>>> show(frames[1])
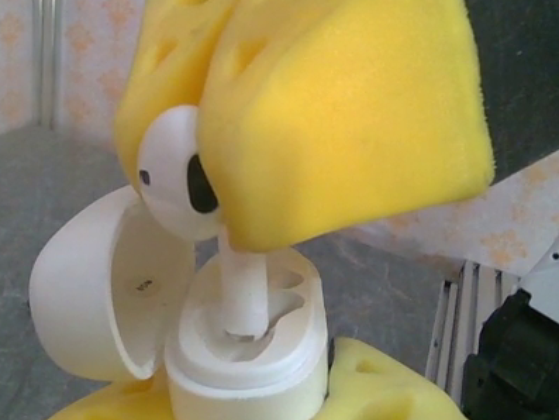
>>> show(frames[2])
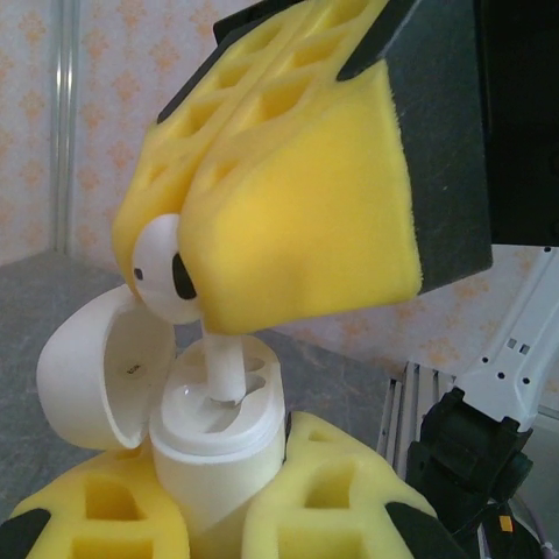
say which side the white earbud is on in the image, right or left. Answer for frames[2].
Left.

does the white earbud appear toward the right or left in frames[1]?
Left.

